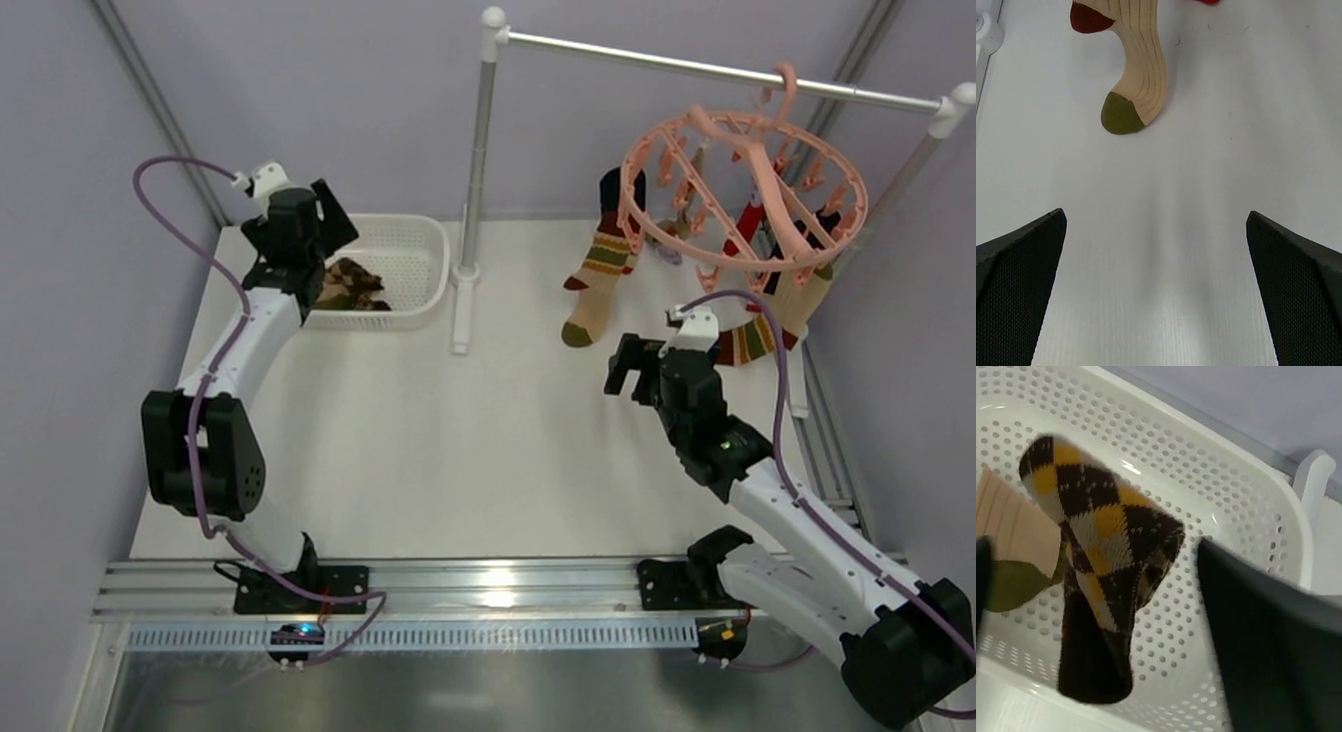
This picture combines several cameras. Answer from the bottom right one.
### how far ahead along the gripper direction is the tan-and-olive sock @ column 1010, row 534
Use m.
0.109

### Which way is the tan-and-olive sock @ column 1010, row 534 from the gripper, left or right?
left

